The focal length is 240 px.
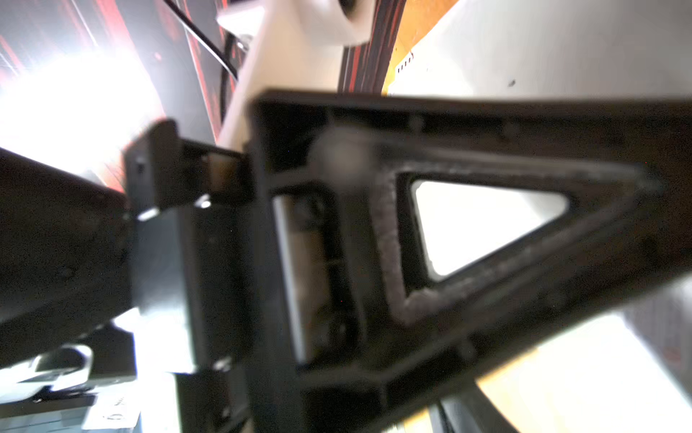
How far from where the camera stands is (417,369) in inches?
1.71

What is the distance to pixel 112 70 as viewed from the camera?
1.117ft

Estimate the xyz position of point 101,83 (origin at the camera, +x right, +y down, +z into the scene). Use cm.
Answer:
(-35.7, -17.7, 34.9)

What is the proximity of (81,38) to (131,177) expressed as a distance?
44.3 cm

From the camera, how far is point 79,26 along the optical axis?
30.1cm

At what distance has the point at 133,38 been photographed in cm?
32.0

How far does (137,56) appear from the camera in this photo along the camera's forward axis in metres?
0.335

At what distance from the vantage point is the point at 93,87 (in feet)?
1.151

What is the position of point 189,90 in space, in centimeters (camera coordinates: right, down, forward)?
(-24.9, -18.2, 37.9)

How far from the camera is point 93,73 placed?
0.339 meters

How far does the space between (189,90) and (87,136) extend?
0.635 ft

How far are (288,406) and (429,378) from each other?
27mm

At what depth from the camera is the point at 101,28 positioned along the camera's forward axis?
12.06 inches

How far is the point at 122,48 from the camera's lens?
0.325 m

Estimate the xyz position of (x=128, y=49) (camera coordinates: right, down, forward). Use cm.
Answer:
(-29.8, -20.8, 32.7)
